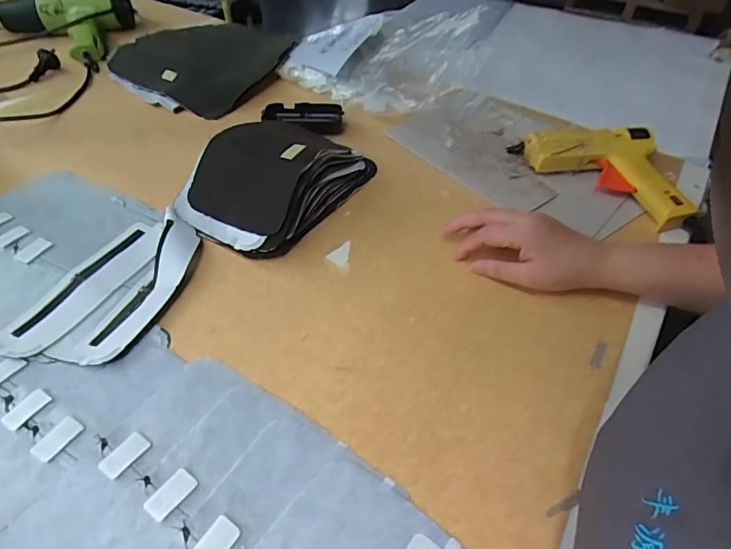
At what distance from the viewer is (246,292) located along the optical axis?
454 millimetres

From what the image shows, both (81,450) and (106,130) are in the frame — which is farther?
(106,130)

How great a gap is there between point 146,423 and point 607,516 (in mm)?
322

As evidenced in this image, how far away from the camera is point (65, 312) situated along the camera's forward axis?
0.43 metres

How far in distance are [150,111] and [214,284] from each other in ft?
1.23

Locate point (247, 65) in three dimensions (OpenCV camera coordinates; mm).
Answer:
(-204, -362, 784)

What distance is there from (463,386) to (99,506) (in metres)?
0.28

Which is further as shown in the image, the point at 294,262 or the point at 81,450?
the point at 294,262

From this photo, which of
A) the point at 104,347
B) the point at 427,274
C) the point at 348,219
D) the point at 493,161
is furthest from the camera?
the point at 493,161

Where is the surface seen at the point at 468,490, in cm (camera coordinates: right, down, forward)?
(7.5, 15.7, 33.0)

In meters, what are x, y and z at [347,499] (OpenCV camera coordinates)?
(-0.013, 0.160, 0.322)

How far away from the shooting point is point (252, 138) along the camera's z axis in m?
0.50

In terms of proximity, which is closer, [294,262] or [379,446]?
[379,446]

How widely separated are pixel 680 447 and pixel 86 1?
1.06 metres

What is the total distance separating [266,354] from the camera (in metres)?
0.40

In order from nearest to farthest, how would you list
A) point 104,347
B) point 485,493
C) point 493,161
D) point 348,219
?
point 485,493, point 104,347, point 348,219, point 493,161

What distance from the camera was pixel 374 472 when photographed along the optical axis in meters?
0.34

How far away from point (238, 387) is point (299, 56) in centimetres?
56.4

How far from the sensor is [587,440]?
13.94 inches

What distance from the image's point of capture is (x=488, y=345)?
0.41 meters

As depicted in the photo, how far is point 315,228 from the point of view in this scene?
517 mm

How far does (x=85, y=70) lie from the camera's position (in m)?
0.76

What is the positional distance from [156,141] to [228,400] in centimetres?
47.1
